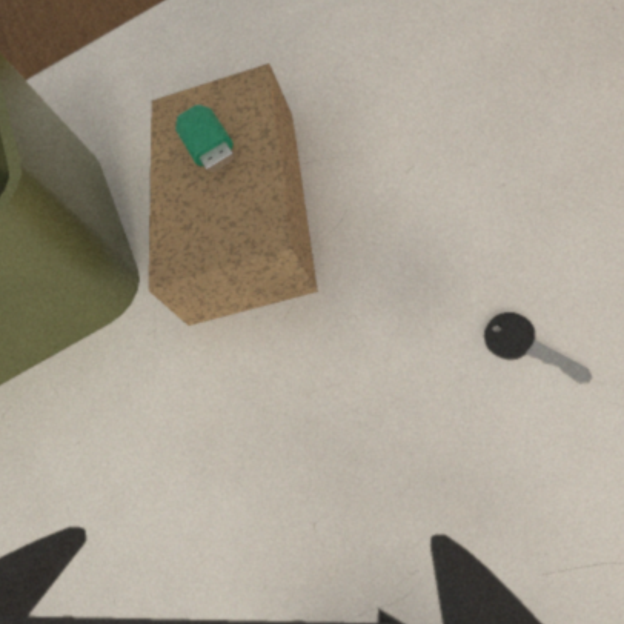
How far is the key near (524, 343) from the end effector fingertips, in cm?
Approximately 14.3 centimetres.
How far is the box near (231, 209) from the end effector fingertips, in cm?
Approximately 16.6 centimetres.
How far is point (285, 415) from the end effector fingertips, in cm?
Approximately 11.3 centimetres.
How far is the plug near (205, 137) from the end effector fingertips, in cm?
Approximately 20.1 centimetres.
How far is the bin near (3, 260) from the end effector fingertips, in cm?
Approximately 17.9 centimetres.
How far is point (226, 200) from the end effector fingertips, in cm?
Approximately 17.2 centimetres.
